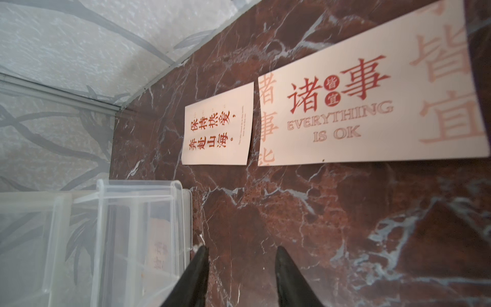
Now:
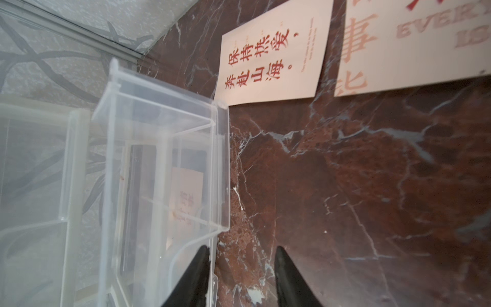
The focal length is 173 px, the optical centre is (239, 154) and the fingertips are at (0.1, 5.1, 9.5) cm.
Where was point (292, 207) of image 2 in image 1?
[241, 250]
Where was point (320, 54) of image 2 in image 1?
[248, 133]
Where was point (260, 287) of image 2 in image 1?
out of view
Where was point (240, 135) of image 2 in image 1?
[202, 189]
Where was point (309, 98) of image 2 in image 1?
[243, 165]
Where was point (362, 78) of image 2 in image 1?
[272, 155]
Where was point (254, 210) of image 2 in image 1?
[216, 254]
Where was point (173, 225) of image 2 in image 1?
[144, 280]
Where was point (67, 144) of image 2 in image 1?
[52, 225]
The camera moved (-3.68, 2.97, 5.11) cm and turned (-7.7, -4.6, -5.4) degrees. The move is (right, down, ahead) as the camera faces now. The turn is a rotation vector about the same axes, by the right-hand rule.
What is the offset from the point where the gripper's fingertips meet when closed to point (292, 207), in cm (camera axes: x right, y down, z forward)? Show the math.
Same point in image 1: (241, 250)
Lens distortion: small
Without the rotation = (241, 250) rotated by (7.7, 4.6, 5.4) degrees = (247, 222)
Disparity in x = 247 − 292 = -45 px
Pixels from centre = 247 − 239 = 8 px
Depth = (focal length × move right − pixels from centre × move ahead) ÷ disparity = (173 × (-3.68) − 8 × 5.11) ÷ (-45) = (-636.64 − 40.88) ÷ (-45) = -677.52 ÷ (-45) = 15.1 cm
Right of the camera ≈ 4.6 cm
Down from the camera ≈ 4.3 cm
From the fingertips = (right, down, depth) − fingertips = (4.6, 4.3, 15.1) − (0.1, 5.1, 9.5) = (4.5, -0.8, 5.6) cm
Between the fingers? no
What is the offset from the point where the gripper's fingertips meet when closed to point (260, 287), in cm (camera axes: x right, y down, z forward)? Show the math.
Same point in image 1: out of view, so can't triangulate
Estimated depth ≈ 17.0 cm
Right of the camera ≈ 2.0 cm
Down from the camera ≈ 12.2 cm
From the fingertips = (right, down, depth) − fingertips = (2.0, 12.2, 17.0) − (0.1, 5.1, 9.5) = (1.9, 7.1, 7.5) cm
Between the fingers? no
